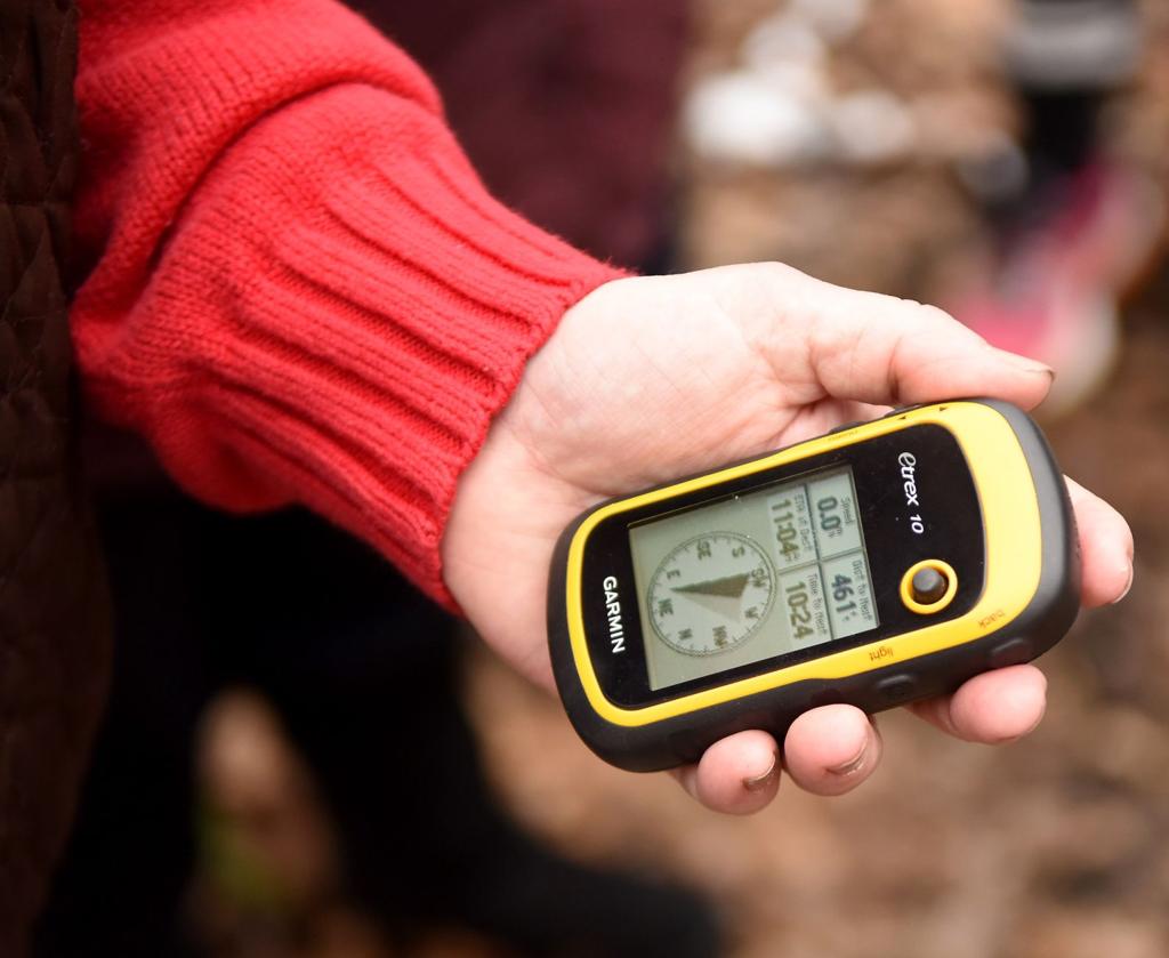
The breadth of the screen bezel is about 1.6 in.
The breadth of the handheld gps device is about 1.9 in.
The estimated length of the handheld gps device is 3.9 in.
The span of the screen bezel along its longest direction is 3.0 in.
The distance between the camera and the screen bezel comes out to 14.2 in.
